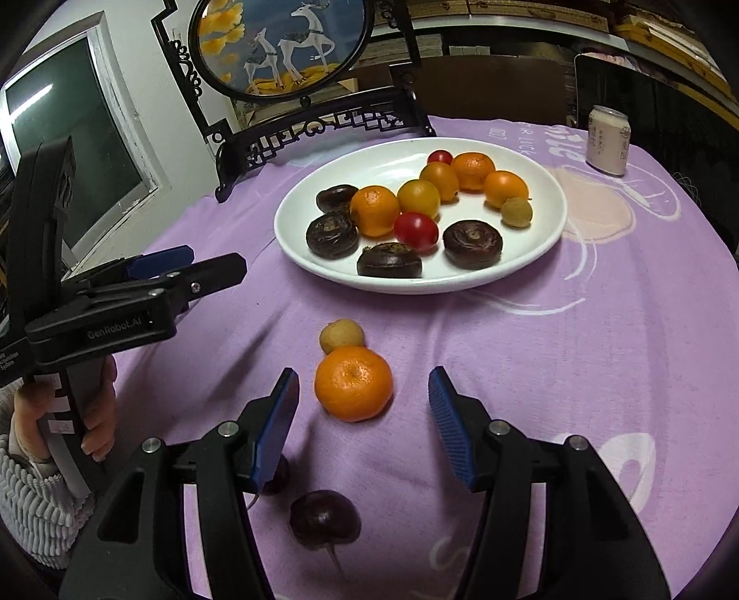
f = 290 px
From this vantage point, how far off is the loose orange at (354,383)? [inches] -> Close to 4.9 inches.
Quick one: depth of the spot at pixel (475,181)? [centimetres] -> Roughly 23.1 centimetres.
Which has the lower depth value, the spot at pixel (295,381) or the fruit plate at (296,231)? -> The spot at pixel (295,381) sits closer.
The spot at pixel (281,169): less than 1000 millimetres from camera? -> yes
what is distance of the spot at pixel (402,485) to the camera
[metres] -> I'd say 0.111 metres.
